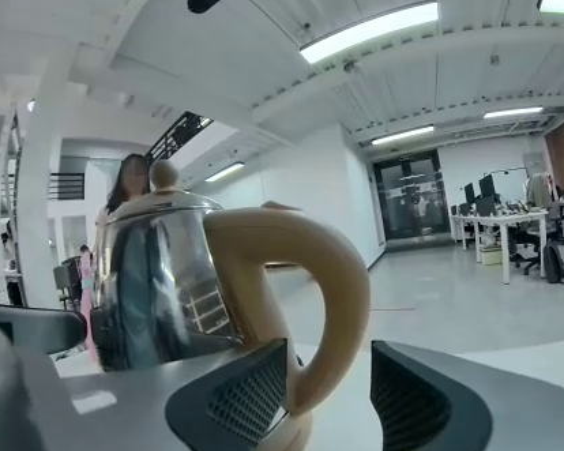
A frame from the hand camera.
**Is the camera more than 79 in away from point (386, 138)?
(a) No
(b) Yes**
b

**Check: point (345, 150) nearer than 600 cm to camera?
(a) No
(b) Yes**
b

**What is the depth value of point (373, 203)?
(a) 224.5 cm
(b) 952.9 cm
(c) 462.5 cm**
c

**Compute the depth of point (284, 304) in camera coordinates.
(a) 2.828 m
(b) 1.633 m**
a

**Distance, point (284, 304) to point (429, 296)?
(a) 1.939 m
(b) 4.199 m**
a

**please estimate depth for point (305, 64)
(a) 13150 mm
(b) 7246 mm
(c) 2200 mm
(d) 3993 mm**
c

